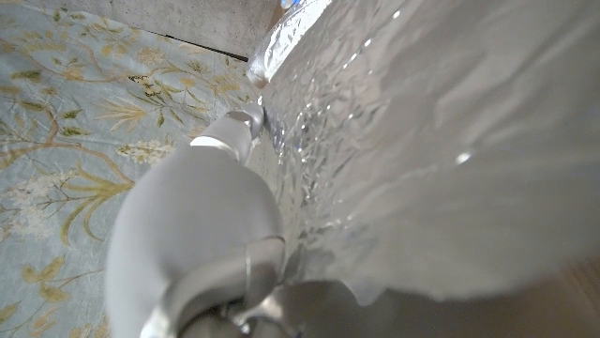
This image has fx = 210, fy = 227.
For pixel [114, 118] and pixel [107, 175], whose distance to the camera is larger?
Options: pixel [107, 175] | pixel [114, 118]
pixel [114, 118]
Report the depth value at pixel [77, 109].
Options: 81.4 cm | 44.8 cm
44.8 cm
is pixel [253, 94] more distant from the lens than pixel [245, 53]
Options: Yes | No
No
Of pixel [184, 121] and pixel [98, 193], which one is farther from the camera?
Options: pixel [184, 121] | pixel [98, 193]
pixel [184, 121]
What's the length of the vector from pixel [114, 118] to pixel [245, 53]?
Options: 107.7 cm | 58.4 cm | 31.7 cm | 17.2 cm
58.4 cm
